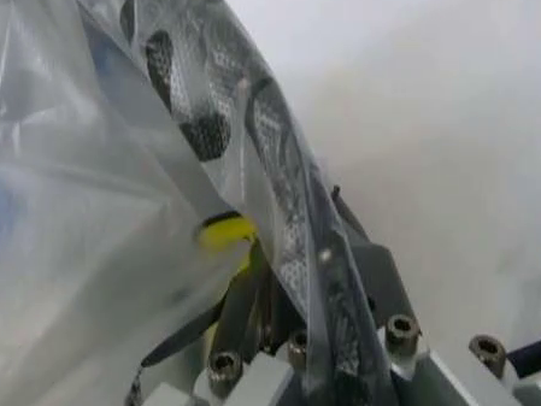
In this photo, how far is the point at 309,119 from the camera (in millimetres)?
367

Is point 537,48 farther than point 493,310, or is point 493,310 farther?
point 493,310

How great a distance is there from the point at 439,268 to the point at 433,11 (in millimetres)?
202

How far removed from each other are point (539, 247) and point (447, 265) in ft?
0.309

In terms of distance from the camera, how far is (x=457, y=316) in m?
0.442

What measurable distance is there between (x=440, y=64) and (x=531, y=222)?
0.167 metres

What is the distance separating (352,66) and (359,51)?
1.1 centimetres

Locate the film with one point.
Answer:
[21, 183]

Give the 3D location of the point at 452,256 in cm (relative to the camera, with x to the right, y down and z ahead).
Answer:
(19.6, 4.3, 41.2)

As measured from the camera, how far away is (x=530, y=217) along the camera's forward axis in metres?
0.388

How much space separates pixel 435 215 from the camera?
39.5cm

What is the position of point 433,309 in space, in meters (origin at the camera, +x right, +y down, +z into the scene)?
(0.189, 0.093, 0.441)

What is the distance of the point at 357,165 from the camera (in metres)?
0.382

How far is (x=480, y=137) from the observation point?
36.2 centimetres

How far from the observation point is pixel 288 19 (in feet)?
1.106

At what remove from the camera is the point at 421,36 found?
0.334 m
